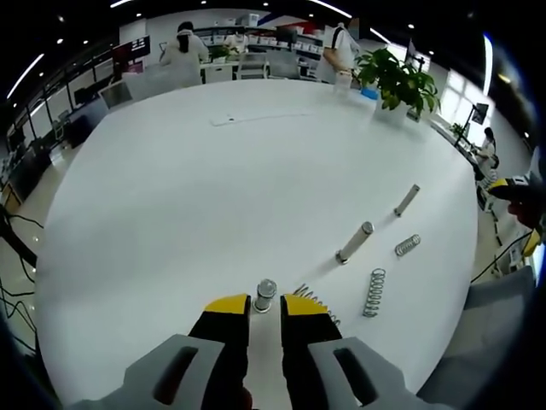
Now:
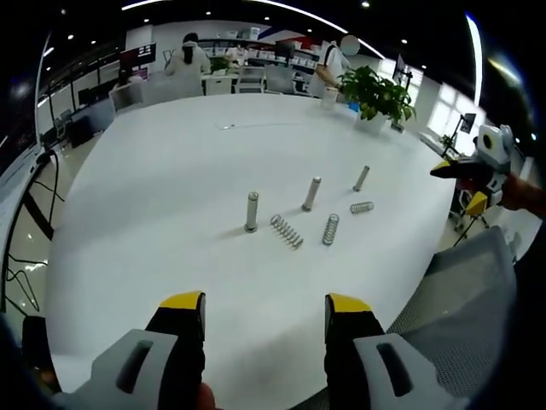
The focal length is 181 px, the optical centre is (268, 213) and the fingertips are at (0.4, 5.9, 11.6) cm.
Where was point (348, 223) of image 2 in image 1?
[394, 272]
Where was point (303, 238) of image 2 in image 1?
[337, 312]
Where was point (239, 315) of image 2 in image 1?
out of view
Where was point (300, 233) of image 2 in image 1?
[334, 306]
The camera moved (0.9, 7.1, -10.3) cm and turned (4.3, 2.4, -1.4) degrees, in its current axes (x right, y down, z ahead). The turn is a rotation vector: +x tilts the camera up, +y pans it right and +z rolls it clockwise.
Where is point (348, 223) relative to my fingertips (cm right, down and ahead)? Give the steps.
In image 1: (394, 272)
Lens distortion: too large to triangulate
Estimated depth ≈ 27.0 cm
Right of the camera ≈ 12.9 cm
Down from the camera ≈ 1.6 cm
From the fingertips = (right, down, depth) − fingertips = (12.9, 1.6, 27.0) − (0.4, 5.9, 11.6) = (12.5, -4.3, 15.4) cm
Is that point where the fingertips would close? no
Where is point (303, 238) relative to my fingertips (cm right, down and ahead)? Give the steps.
In image 1: (337, 312)
Lens distortion: too large to triangulate
Estimated depth ≈ 24.0 cm
Right of the camera ≈ 4.8 cm
Down from the camera ≈ 3.4 cm
From the fingertips = (right, down, depth) − fingertips = (4.8, 3.4, 24.0) − (0.4, 5.9, 11.6) = (4.4, -2.5, 12.4) cm
Is that point where the fingertips would close? no
